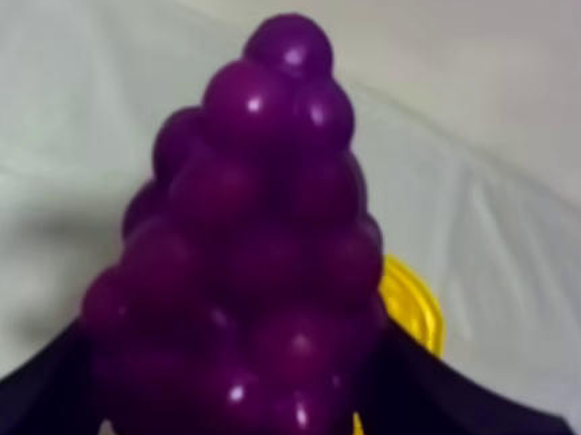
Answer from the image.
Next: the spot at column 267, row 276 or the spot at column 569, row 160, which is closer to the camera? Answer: the spot at column 267, row 276
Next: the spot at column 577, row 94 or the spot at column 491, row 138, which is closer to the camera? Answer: the spot at column 577, row 94
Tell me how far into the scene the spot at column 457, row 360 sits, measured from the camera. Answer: About 0.444 m.
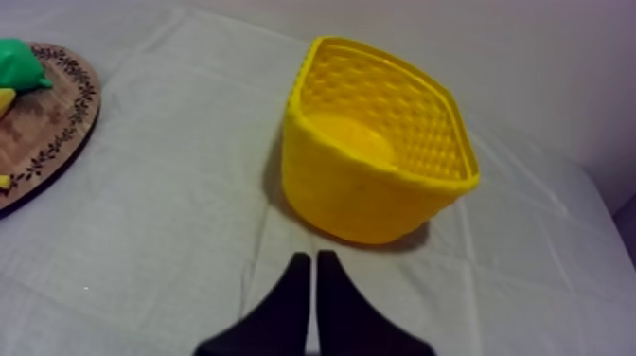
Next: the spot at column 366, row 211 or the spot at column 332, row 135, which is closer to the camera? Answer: the spot at column 366, row 211
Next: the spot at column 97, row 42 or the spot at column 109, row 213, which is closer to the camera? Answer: the spot at column 109, row 213
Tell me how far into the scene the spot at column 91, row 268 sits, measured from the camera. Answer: About 0.233 m.
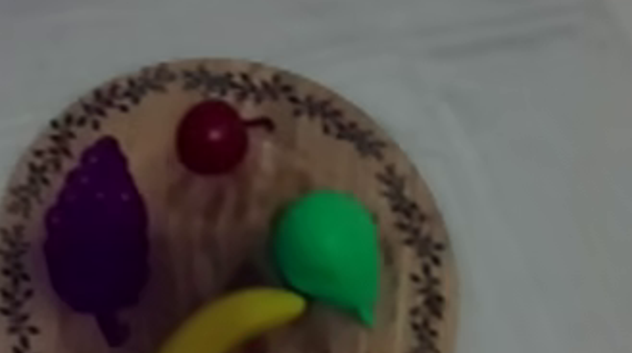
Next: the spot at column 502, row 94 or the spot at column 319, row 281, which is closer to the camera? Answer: the spot at column 319, row 281
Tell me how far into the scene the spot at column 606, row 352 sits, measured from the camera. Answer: About 0.506 m.
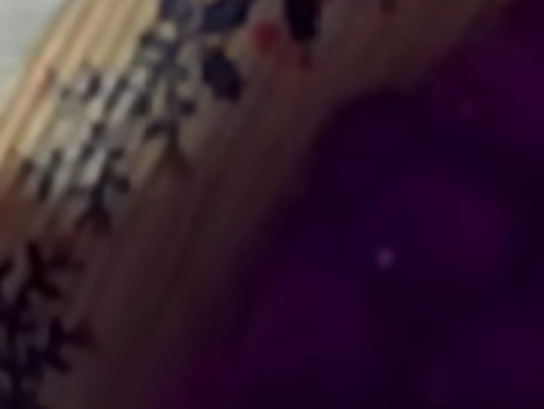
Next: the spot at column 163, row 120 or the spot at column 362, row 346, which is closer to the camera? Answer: the spot at column 362, row 346
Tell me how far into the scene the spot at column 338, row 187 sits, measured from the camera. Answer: About 0.120 m.
